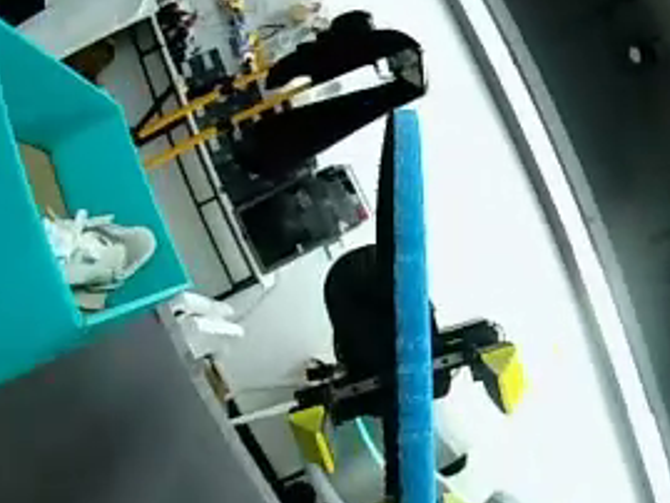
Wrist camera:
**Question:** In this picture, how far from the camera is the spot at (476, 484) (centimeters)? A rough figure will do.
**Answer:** around 325 cm

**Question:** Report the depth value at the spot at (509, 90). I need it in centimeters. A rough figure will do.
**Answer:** around 296 cm

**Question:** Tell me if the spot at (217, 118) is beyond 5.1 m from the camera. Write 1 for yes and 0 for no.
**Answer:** 0

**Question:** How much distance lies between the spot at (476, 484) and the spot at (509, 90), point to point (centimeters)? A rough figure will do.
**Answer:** around 260 cm

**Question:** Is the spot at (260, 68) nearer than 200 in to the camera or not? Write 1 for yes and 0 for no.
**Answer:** 1

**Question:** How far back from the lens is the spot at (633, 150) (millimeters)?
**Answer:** around 2889 mm

